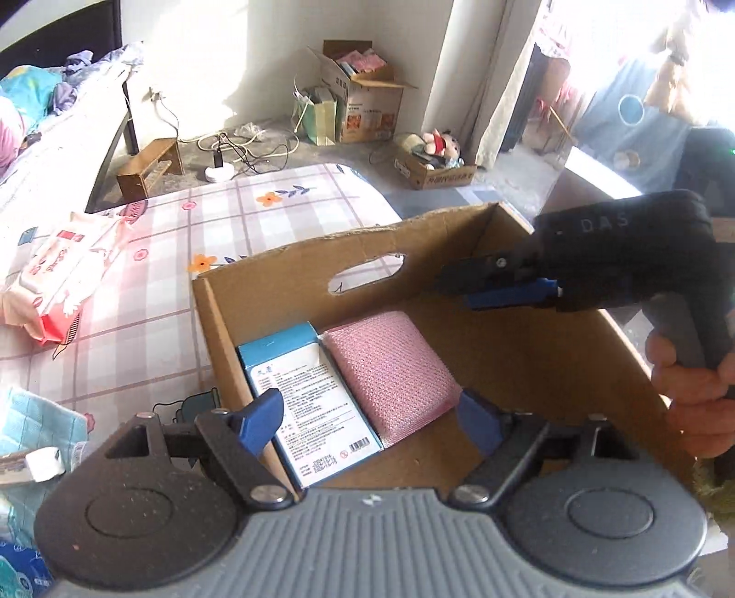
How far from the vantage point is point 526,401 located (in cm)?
31.1

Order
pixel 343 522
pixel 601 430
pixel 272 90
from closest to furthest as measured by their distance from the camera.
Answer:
1. pixel 343 522
2. pixel 601 430
3. pixel 272 90

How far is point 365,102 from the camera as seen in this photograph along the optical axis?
1.41m

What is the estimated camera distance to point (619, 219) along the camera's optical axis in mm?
110

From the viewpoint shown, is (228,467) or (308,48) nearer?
(228,467)

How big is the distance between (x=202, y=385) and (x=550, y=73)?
2.06 m

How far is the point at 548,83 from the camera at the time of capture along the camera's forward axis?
1.39 meters

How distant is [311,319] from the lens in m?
0.30

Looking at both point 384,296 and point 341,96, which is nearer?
point 384,296

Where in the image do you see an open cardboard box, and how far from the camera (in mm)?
(285,272), 247 mm

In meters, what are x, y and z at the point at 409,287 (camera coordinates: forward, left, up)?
(0.348, -0.039, 0.026)

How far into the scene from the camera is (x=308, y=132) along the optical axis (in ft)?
4.86

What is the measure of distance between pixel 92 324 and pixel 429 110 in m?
1.51

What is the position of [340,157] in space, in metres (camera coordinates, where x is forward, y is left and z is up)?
(1.439, 0.140, 0.707)

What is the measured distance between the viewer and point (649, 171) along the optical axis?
144.5 centimetres

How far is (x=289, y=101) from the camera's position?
156.7cm

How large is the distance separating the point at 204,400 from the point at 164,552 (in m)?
0.26

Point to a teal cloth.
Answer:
[37,423]

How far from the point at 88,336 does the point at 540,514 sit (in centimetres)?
40.7

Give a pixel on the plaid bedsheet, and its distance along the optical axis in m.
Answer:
(138, 331), 0.294 m
